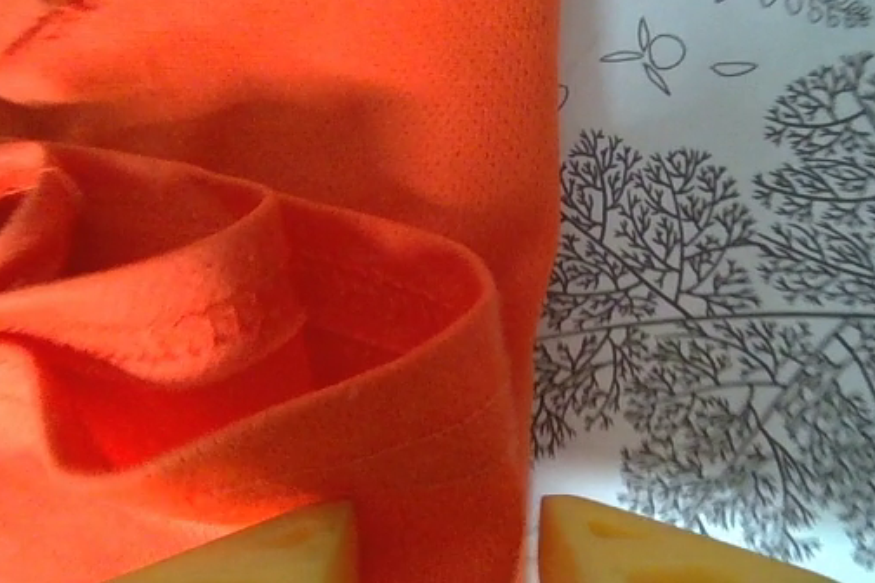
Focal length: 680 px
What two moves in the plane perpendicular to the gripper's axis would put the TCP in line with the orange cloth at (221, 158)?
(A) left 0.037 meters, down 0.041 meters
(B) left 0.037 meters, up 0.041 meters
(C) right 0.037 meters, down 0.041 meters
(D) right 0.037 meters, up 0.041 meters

(B) left 0.037 meters, up 0.041 meters

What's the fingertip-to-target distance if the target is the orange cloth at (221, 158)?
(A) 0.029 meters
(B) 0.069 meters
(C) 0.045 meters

(B) 0.069 meters

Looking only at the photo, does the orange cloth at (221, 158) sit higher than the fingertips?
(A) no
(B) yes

(B) yes

